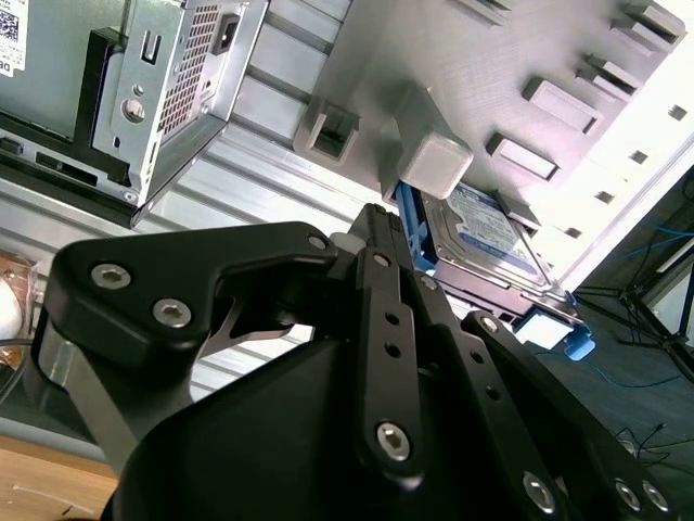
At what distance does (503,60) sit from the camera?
1.016 feet

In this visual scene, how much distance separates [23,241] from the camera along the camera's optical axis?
412 millimetres

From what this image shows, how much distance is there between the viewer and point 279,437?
6.5cm

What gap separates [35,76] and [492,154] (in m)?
0.291

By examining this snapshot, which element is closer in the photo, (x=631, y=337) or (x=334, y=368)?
(x=334, y=368)

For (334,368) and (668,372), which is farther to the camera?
(668,372)

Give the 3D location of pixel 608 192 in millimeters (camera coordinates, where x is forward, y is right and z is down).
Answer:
(369, 228, -57)

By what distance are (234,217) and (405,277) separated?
11.50 inches

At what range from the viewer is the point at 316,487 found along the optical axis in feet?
0.197

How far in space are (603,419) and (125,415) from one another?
211.0 cm

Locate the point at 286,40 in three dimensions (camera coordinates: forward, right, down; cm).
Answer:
(31.2, -4.3, -15.9)

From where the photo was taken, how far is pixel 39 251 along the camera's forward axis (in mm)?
418

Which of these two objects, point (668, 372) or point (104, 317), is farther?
point (668, 372)

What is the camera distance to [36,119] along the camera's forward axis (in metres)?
0.189

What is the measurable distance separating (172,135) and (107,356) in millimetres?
221

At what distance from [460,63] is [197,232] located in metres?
0.281

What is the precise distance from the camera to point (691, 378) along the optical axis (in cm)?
108.6

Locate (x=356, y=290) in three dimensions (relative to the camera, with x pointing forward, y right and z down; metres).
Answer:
(0.106, 0.003, 0.008)

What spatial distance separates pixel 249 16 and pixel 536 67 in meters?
0.208

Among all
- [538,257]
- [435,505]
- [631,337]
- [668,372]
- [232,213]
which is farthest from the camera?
[668,372]

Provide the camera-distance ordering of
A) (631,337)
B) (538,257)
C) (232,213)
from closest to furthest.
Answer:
(538,257) < (232,213) < (631,337)

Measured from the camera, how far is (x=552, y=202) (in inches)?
14.75

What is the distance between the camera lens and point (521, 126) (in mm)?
333
